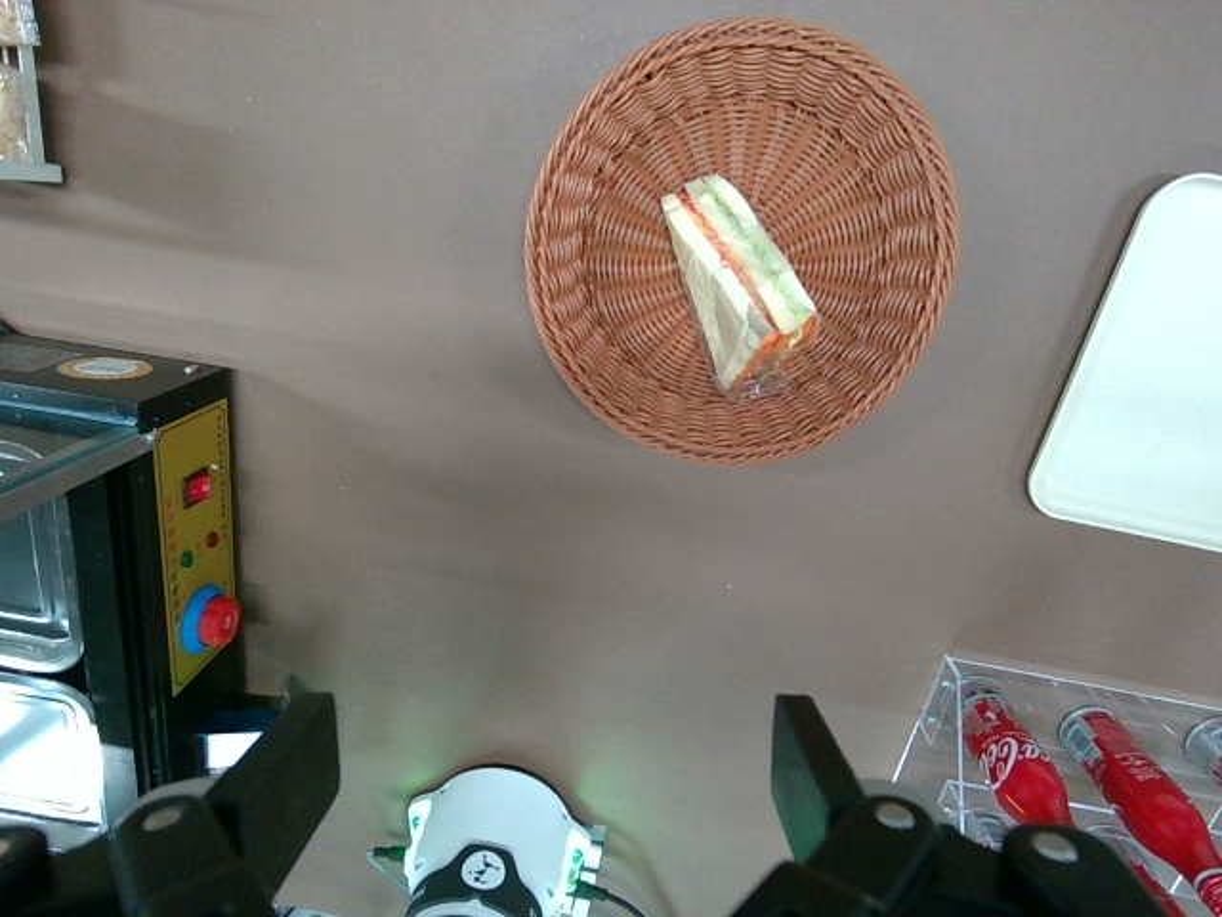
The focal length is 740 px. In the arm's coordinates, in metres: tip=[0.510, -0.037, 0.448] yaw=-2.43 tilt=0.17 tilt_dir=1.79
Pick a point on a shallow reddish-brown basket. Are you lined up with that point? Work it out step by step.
Shallow reddish-brown basket: at (590, 323)
Going straight down, the gripper lands at: (642, 361)
Offset right in the image ≈ -0.039 m
Offset up in the image ≈ 0.030 m
Image right, in the arm's axes = (cos(yaw), sin(yaw)) = (cos(-2.43), sin(-2.43)) = (-0.757, -0.653)
Image up, in the arm's axes = (-sin(yaw), cos(yaw)) = (0.653, -0.757)
Move = offset right × image right + offset up × image up = -0.039 × (-0.757, -0.653) + 0.030 × (0.653, -0.757) = (0.049, 0.003) m
New position = tip + move = (0.510, -0.037) + (0.049, 0.003) = (0.559, -0.034) m
Length of the move = √(0.049² + 0.003²) = 0.049 m
Lined up (within 0.02 m)? 0.049 ≥ 0.02, so no
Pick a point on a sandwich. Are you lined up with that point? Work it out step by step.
Sandwich: at (739, 289)
Going straight down, the gripper lands at: (642, 361)
Offset right in the image ≈ 0.064 m
Offset up in the image ≈ 0.062 m
Image right, in the arm's axes = (cos(yaw), sin(yaw)) = (cos(-2.43), sin(-2.43)) = (-0.757, -0.653)
Image up, in the arm's axes = (-sin(yaw), cos(yaw)) = (0.653, -0.757)
Move = offset right × image right + offset up × image up = 0.064 × (-0.757, -0.653) + 0.062 × (0.653, -0.757) = (-0.008, -0.089) m
New position = tip + move = (0.510, -0.037) + (-0.008, -0.089) = (0.502, -0.126) m
Length of the move = √((-0.008)² + (-0.089)²) = 0.089 m
Lined up (within 0.02 m)? 0.089 ≥ 0.02, so no
